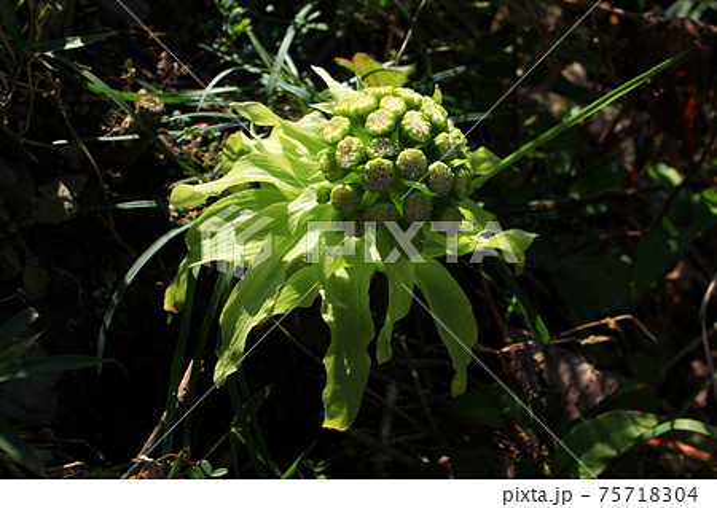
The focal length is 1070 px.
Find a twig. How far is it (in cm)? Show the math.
Location: (160, 424)
Opposite edges: (126, 478), (193, 360)
Size in pixels = sqrt((193 - 126)^2 + (478 - 360)^2) = 136 px
Physical size ≈ 5.2 cm
Depth = focal length * physical size / size in pixels = 1070 * 5.2 / 136 = 40.9 cm
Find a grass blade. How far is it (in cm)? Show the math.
Location: (575, 120)
Opposite edges: (474, 183), (687, 51)
Size in pixels = sqrt((687 - 474)^2 + (183 - 51)^2) = 251 px
Physical size ≈ 9.3 cm
Depth = focal length * physical size / size in pixels = 1070 * 9.3 / 251 = 39.6 cm
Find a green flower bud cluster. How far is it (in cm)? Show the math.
Location: (394, 158)
Opposite edges: (322, 136), (469, 182)
Size in pixels = sqrt((469 - 322)^2 + (182 - 136)^2) = 154 px
Physical size ≈ 5.3 cm
Depth = focal length * physical size / size in pixels = 1070 * 5.3 / 154 = 36.8 cm
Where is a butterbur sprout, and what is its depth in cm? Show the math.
Location: (357, 201)
Opposite edges: (220, 382), (437, 96)
Size in pixels = sqrt((437 - 220)^2 + (382 - 96)^2) = 359 px
Physical size ≈ 12.6 cm
Depth = focal length * physical size / size in pixels = 1070 * 12.6 / 359 = 37.6 cm
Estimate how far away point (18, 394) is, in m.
0.41
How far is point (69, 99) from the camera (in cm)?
44.7
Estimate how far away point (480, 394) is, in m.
0.45
